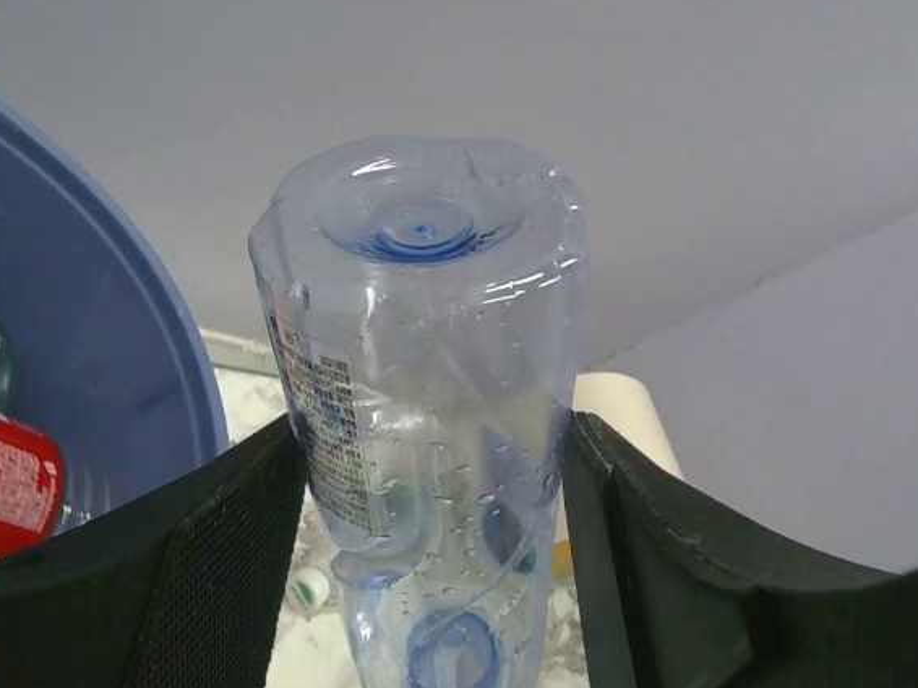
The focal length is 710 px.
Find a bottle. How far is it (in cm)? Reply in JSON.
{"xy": [419, 232], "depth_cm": 11.9}
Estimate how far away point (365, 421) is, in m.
0.118
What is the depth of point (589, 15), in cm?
42.7
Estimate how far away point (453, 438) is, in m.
0.123
